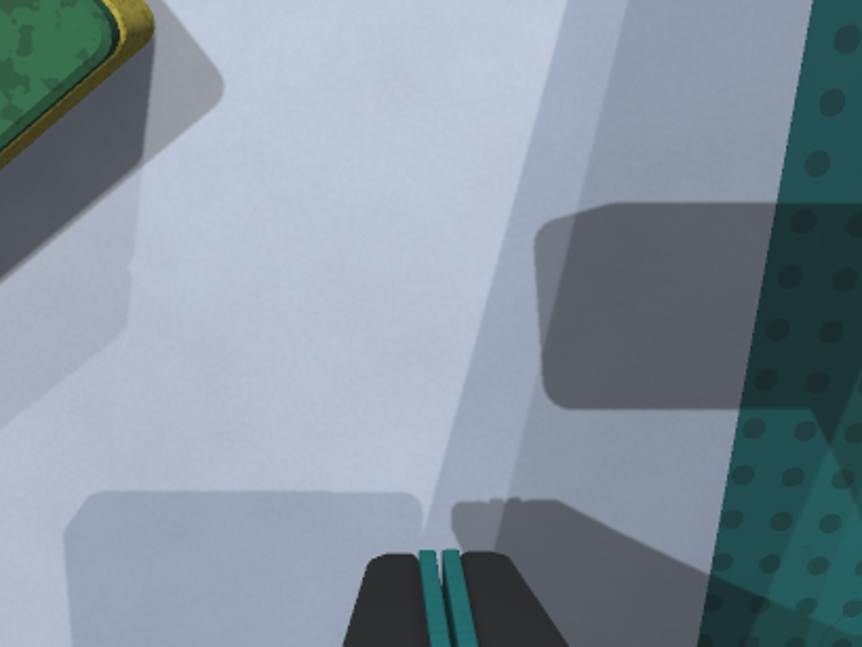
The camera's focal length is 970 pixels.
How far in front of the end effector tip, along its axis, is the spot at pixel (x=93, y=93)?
Around 3.9 cm forward.
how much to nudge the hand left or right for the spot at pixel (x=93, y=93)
That's 4.7 cm to the left.
